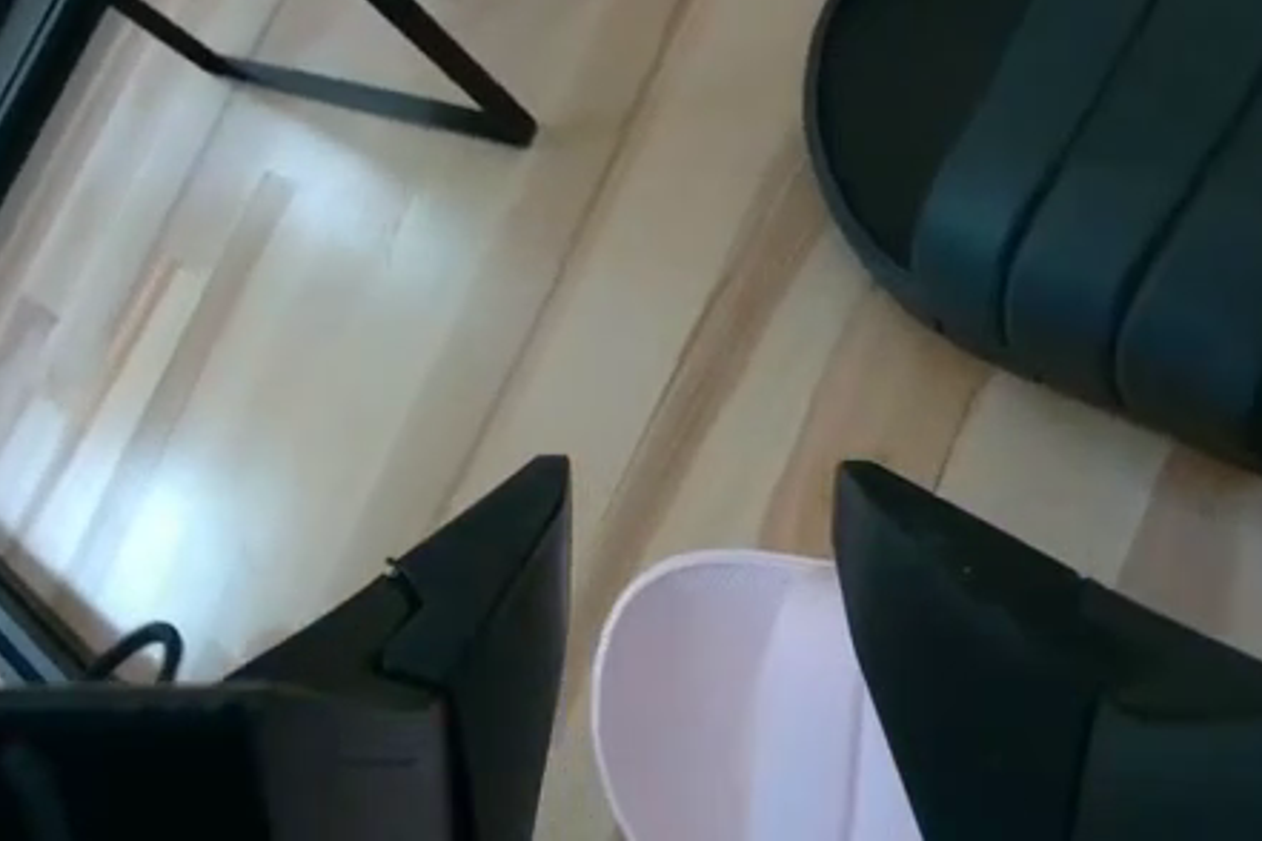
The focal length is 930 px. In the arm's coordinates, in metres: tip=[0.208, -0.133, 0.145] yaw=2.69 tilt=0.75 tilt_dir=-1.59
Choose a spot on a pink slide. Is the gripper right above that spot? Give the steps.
Pink slide: at (716, 687)
Where the gripper would land: (874, 573)
Gap right in the image: about -0.039 m
Gap up in the image: about -0.028 m
Image right, in the arm's axes = (cos(yaw), sin(yaw)) = (cos(2.69), sin(2.69)) = (-0.900, 0.436)
Image up, in the arm's axes = (-sin(yaw), cos(yaw)) = (-0.436, -0.900)
Move = gap right * image right + gap up * image up = -0.039 * (-0.900, 0.436) + (-0.028) * (-0.436, -0.900) = (0.047, 0.008) m
Target = tip + move = (0.208, -0.133) + (0.047, 0.008) = (0.255, -0.125) m
Distance to move = sqrt(0.047^2 + 0.008^2) = 0.048 m
Lined up (within 0.02 m)? 0.048 >= 0.02, so no
